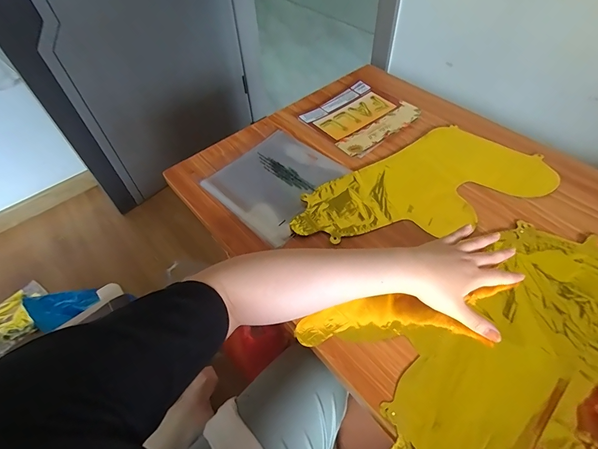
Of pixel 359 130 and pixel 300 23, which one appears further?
pixel 300 23

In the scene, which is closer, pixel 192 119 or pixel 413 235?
pixel 413 235

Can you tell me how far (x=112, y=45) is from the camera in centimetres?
102.1

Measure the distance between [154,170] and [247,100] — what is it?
641 mm

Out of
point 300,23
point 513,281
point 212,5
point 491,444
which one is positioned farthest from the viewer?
point 300,23

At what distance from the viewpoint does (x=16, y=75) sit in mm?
1148

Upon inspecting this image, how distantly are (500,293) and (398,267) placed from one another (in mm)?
155

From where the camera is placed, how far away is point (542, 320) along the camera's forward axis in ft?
1.332

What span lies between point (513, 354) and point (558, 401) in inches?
2.24

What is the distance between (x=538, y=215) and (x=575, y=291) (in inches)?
4.95

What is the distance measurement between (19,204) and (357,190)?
5.372ft

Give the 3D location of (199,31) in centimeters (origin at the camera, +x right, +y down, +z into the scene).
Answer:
(-38.3, -74.5, 127.4)

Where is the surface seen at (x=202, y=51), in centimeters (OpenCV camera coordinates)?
(-40.1, -71.9, 136.8)

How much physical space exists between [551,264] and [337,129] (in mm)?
409

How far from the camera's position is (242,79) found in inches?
67.64

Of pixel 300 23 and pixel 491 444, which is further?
pixel 300 23

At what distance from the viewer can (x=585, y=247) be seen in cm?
46.4

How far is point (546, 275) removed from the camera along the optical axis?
0.444 metres

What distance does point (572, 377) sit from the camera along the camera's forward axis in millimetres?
367

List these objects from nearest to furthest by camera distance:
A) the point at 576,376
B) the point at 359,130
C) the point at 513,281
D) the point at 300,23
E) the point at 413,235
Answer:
the point at 576,376 < the point at 513,281 < the point at 413,235 < the point at 359,130 < the point at 300,23

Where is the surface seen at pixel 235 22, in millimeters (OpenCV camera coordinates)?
(-284, -906, 1479)

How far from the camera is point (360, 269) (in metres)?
0.398

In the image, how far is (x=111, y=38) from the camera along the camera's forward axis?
3.252 ft
